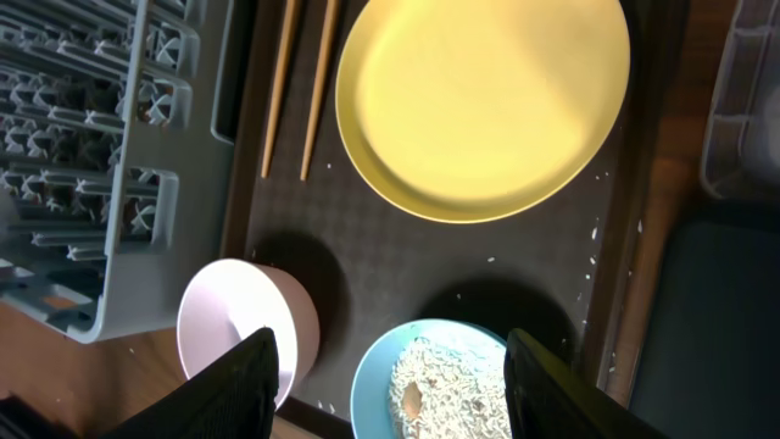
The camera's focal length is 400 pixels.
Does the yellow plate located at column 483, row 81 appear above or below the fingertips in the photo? above
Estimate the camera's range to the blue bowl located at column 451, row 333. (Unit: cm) 26.0
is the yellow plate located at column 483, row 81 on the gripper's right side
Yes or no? yes
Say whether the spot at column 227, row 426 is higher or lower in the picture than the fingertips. lower
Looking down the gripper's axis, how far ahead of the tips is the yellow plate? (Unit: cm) 20.3
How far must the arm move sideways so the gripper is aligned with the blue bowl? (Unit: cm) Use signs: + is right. 4.2
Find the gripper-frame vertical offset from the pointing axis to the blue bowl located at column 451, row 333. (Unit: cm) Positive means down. 10.6
